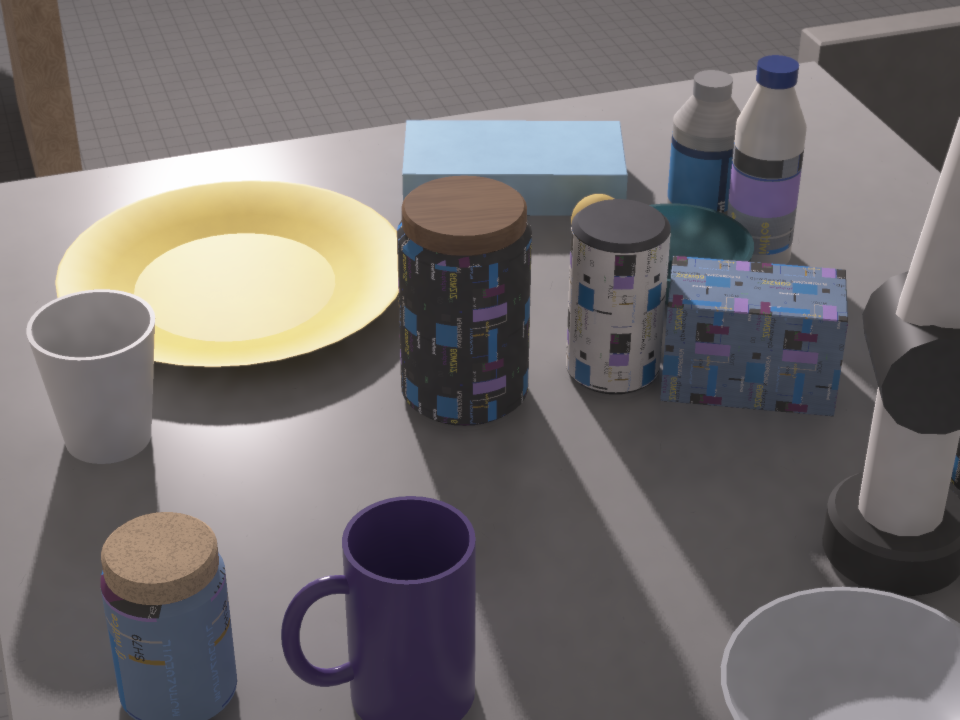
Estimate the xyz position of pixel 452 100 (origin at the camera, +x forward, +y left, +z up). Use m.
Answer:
(3.085, 0.049, 0.465)

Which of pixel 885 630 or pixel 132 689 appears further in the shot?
pixel 885 630

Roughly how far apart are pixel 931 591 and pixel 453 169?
53.9 cm

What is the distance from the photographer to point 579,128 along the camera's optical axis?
143.1 cm

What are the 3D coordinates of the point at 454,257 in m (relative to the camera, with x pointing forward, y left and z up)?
(1.082, 0.016, 0.064)

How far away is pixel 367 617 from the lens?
0.892m

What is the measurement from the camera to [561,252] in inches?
52.87

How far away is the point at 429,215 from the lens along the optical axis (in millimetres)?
1094

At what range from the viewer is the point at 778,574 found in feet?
3.414

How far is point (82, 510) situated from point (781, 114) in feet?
1.865

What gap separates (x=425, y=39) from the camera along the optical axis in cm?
329.5

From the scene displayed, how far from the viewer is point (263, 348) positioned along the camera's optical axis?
1214 millimetres

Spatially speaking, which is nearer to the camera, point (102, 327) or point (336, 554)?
point (336, 554)

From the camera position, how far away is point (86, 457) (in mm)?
1124

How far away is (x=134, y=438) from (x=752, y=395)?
1.359 ft

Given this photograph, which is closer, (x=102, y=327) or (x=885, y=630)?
(x=885, y=630)

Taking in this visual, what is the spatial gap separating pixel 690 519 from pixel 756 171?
1.034ft
